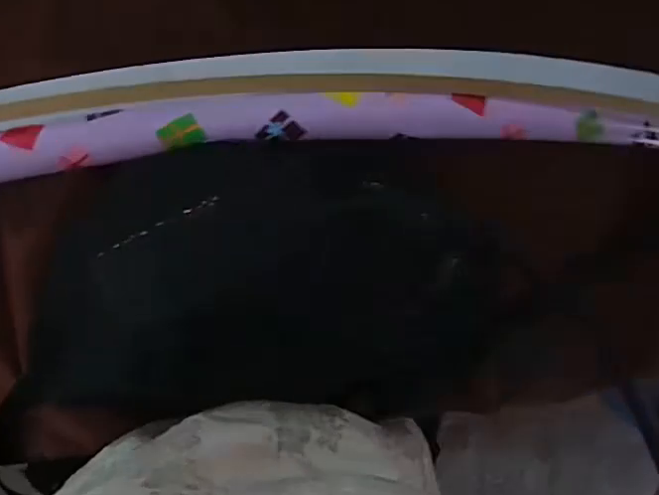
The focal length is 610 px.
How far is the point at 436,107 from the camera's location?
1.181 ft

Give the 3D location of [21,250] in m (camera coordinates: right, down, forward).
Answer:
(-0.185, -0.003, 0.338)

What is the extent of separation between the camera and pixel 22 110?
1.031 ft

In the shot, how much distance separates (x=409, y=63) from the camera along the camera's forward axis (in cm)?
35.3

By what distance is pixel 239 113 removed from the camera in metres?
0.333

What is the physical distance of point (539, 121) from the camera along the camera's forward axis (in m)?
0.373

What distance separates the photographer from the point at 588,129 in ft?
1.259

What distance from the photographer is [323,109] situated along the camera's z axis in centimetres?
34.3

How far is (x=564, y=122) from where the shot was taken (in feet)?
1.234

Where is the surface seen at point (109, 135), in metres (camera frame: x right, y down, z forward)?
(-0.117, -0.065, 0.318)

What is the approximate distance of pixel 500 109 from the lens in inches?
14.42
